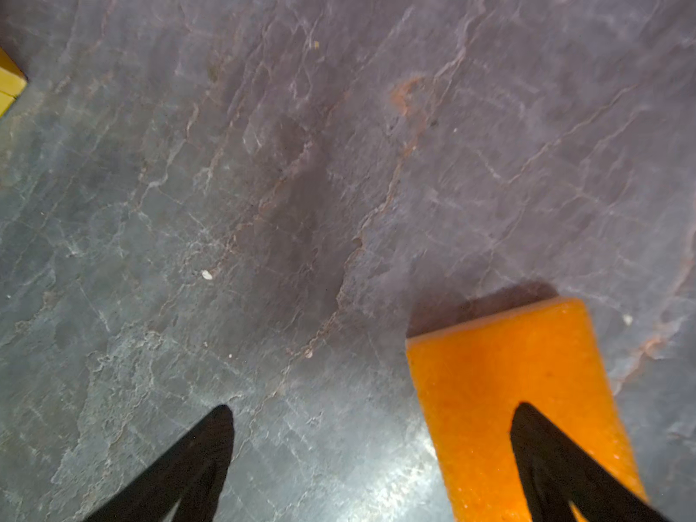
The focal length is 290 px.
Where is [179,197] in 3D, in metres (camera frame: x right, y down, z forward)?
(-0.087, -0.031, 0.160)

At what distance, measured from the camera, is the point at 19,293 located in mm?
179

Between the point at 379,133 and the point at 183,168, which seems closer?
the point at 379,133

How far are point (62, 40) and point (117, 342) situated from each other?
0.536 feet

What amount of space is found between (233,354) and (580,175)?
180 mm

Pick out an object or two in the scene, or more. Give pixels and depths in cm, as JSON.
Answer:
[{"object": "floor", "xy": [272, 181], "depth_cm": 15.0}]

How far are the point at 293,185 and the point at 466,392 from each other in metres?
0.116

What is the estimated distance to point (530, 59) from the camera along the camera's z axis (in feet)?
0.411

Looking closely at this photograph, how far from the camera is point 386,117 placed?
0.138 m

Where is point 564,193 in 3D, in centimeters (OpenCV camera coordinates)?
(9.6, -2.8, 12.2)

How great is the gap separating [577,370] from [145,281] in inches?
7.93

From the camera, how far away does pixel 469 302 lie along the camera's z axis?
0.129m

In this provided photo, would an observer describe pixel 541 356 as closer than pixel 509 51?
Yes

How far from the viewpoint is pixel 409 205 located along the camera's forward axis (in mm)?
136

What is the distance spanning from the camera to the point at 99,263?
0.554ft

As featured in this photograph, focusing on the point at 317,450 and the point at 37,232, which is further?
the point at 37,232

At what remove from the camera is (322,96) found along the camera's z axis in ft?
0.476

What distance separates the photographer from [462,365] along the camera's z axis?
0.369 feet
